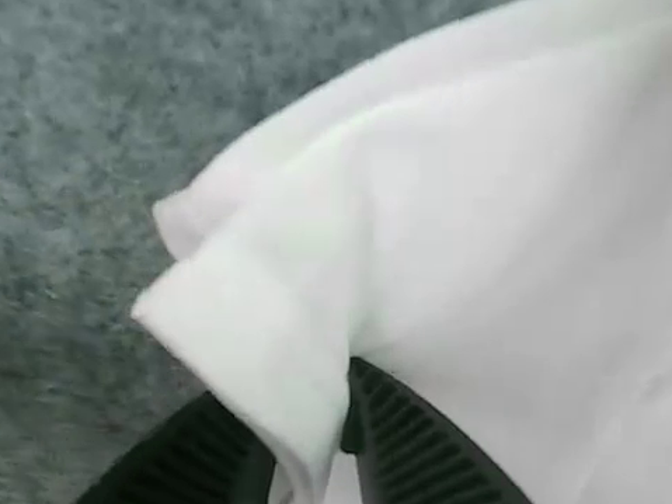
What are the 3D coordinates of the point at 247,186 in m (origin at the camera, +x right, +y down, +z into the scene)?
(-0.013, -0.010, 0.097)

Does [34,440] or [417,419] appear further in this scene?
[34,440]

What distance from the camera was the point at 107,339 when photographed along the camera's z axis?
0.387ft

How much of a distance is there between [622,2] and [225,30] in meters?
0.054

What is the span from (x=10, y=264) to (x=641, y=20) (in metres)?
0.106

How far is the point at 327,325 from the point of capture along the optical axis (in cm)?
11.1

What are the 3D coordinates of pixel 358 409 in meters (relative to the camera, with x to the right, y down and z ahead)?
(0.004, 0.027, 0.110)

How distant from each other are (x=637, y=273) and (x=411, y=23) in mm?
57

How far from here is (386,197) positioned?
9.9 centimetres

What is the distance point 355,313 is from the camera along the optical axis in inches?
4.39

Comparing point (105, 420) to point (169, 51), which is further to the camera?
point (105, 420)

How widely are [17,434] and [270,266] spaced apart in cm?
7.0

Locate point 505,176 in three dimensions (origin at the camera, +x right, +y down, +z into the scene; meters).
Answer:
(0.026, -0.012, 0.097)

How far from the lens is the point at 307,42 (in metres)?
0.090

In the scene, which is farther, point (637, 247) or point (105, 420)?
point (105, 420)

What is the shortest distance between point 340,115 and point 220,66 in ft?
0.061

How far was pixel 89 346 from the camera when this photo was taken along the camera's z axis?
0.390 feet

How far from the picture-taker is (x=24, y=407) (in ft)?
0.417

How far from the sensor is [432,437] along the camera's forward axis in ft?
0.331

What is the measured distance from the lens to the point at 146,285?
11.1 centimetres

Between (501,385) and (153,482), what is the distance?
6.6 centimetres
